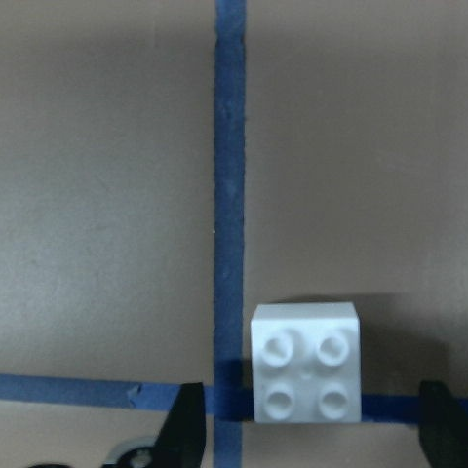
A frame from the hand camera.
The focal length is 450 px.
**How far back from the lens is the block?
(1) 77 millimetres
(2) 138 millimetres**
2

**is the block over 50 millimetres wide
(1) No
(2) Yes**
1

